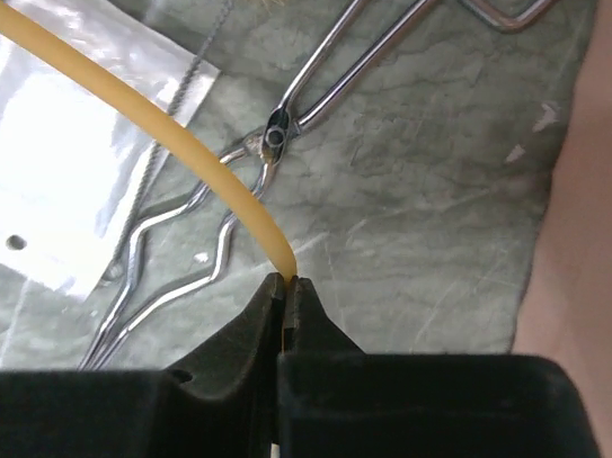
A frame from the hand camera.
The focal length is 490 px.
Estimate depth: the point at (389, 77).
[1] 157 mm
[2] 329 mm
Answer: [1]
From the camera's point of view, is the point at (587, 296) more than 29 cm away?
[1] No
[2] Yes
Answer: [1]
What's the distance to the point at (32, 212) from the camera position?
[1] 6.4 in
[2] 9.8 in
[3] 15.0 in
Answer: [1]
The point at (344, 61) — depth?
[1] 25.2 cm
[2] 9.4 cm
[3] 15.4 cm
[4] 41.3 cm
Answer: [3]
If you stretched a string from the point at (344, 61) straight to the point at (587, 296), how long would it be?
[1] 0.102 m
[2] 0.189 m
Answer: [1]
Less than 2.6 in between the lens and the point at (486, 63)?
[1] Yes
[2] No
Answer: [2]
